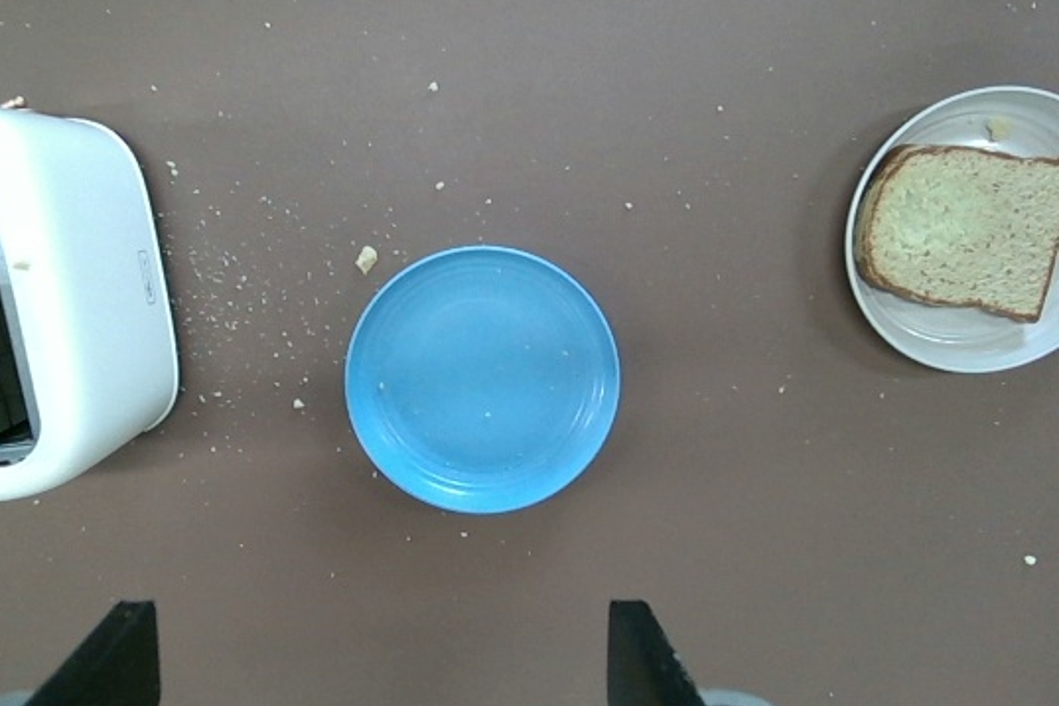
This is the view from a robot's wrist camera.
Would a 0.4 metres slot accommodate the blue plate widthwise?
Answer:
yes
